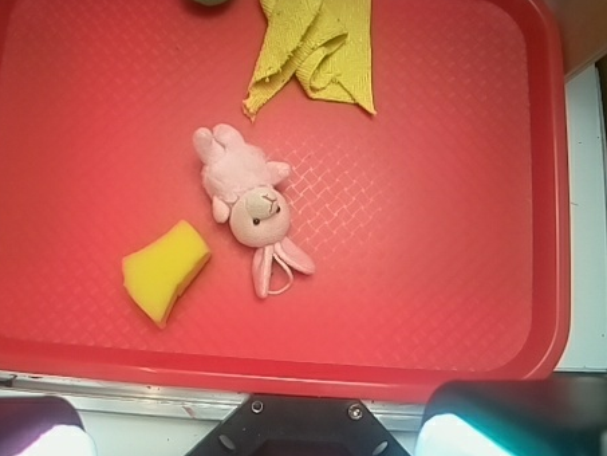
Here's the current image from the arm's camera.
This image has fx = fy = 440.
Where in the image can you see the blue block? not in the image
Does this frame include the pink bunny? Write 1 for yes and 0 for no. 1
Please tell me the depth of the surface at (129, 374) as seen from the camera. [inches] 10.2
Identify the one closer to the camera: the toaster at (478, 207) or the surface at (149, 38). not in view
